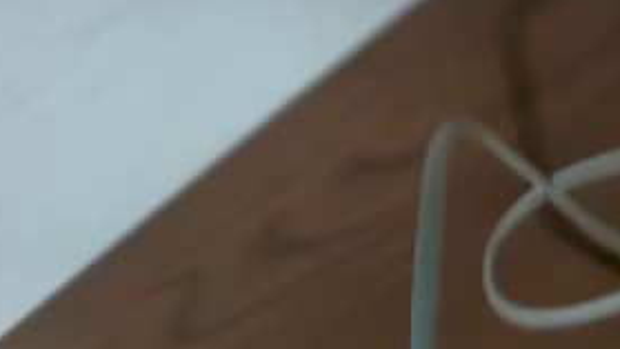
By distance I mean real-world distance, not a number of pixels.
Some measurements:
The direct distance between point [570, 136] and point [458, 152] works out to 66 millimeters.
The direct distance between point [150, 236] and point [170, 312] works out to 61 millimeters.
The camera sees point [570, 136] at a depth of 393 millimeters.
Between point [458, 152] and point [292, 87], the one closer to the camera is point [458, 152].
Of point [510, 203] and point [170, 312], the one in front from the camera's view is point [510, 203].
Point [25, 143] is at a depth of 451 millimeters.
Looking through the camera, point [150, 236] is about 536 millimeters away.
